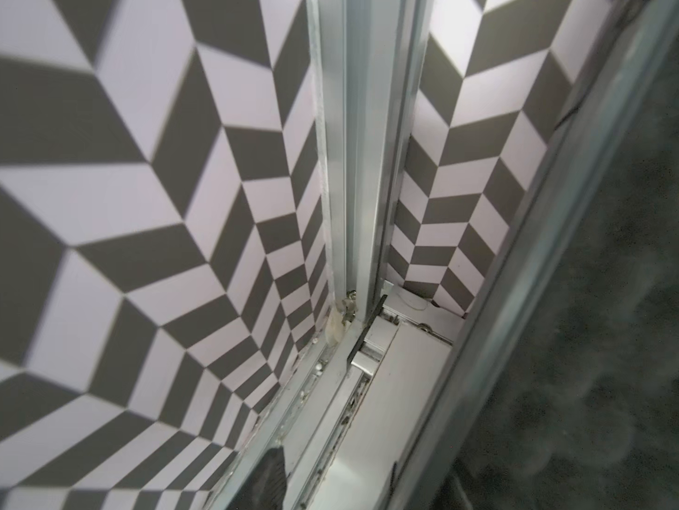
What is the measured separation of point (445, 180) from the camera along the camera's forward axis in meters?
0.19

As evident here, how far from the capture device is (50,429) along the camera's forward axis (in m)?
0.09

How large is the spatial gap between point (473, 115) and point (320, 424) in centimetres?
17.9

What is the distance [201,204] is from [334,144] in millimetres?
82

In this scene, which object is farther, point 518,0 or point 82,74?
point 518,0

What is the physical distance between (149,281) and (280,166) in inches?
2.92

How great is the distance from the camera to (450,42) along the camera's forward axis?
141 mm

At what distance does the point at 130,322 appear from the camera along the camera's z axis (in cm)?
10.2

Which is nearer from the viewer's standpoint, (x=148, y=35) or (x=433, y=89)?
(x=148, y=35)

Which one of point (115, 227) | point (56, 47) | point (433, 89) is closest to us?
point (56, 47)

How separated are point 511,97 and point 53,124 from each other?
16.1cm

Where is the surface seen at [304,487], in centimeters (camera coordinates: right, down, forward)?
(-2.0, 12.1, 16.9)

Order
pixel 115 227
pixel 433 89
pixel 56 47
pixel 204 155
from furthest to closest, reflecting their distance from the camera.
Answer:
pixel 433 89, pixel 204 155, pixel 115 227, pixel 56 47

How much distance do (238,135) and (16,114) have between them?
65 mm

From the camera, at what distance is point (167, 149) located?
0.295ft

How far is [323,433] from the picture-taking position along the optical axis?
0.18m

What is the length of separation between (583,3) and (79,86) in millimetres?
151

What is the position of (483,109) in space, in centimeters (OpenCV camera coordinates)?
(6.7, -6.4, 15.2)

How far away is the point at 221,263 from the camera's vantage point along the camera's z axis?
137 millimetres

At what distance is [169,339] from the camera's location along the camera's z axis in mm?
125

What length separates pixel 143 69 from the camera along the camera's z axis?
7.5 cm

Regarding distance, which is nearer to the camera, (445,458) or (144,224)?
(445,458)

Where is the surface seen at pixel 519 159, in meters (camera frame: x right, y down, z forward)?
(0.087, -0.043, 0.157)
